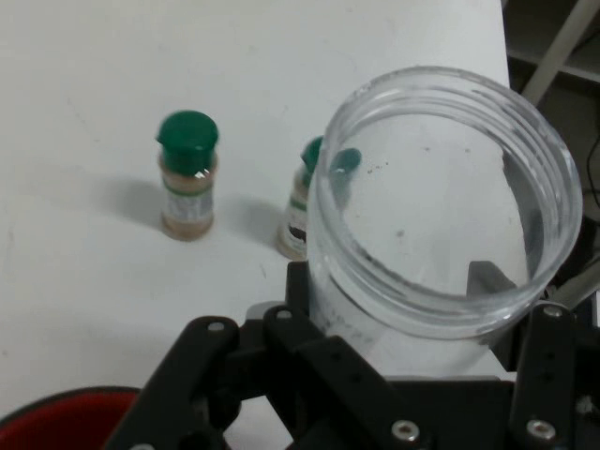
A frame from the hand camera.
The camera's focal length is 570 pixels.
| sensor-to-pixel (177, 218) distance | 398 mm. |
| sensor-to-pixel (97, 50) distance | 519 mm. |
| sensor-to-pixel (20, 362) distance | 352 mm. |
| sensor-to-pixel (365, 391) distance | 104 mm. |
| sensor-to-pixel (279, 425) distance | 357 mm. |
